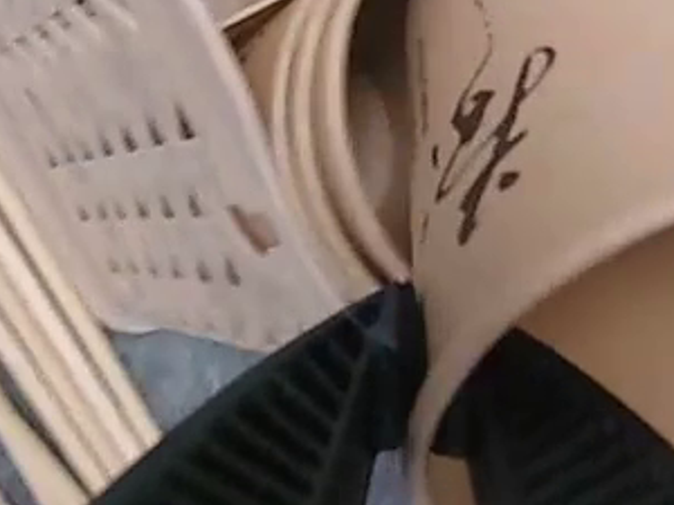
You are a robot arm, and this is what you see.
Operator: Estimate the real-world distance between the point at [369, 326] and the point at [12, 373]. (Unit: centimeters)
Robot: 20.3cm
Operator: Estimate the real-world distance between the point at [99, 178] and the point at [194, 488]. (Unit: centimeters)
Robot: 15.5cm
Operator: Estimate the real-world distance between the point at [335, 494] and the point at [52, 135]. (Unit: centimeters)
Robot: 17.4cm
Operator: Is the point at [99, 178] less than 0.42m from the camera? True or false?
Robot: true
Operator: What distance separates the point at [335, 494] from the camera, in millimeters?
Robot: 100mm
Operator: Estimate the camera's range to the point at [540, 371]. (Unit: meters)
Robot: 0.111m
